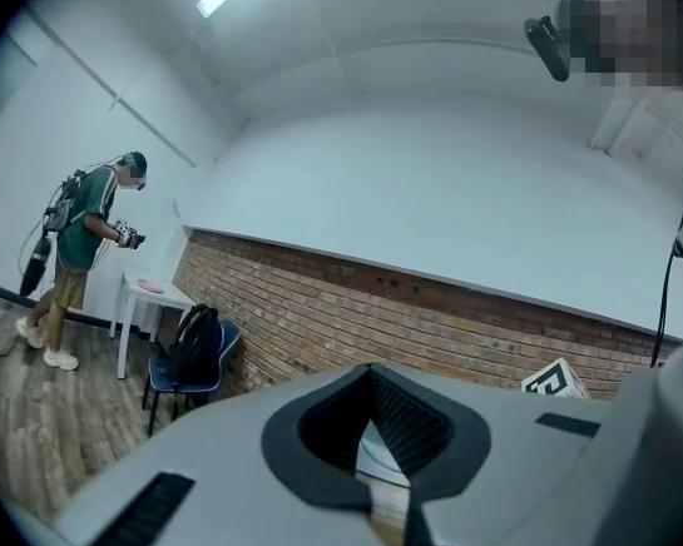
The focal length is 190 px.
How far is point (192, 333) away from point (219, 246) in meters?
0.927

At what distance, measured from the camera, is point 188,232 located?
6.296ft

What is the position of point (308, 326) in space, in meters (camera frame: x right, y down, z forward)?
(-0.190, 0.305, 1.065)

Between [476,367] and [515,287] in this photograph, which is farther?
[476,367]

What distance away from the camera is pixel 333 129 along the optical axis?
1.382 meters

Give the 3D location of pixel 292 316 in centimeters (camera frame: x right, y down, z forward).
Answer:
(-29.8, 26.1, 112.4)

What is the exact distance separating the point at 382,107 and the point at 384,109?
5.3 centimetres

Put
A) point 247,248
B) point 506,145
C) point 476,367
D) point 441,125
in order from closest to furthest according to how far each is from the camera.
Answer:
1. point 476,367
2. point 506,145
3. point 441,125
4. point 247,248

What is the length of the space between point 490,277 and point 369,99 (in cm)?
187.6

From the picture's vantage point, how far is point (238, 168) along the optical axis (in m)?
1.715

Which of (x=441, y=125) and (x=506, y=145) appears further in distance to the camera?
(x=441, y=125)

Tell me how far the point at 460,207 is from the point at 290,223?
99.1cm

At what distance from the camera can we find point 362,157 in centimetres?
115.5

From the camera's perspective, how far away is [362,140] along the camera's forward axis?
1.214 metres

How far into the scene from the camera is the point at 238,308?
4.258 feet

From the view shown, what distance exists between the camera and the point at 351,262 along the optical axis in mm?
1103

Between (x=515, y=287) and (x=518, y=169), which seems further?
(x=518, y=169)

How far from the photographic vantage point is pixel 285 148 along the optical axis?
1.522 metres

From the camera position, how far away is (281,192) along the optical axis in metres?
1.311

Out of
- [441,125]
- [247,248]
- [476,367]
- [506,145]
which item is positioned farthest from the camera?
[247,248]

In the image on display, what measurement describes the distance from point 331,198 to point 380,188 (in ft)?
0.991

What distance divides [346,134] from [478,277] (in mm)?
1387

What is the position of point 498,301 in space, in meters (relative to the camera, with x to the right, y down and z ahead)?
(0.773, 0.141, 0.750)
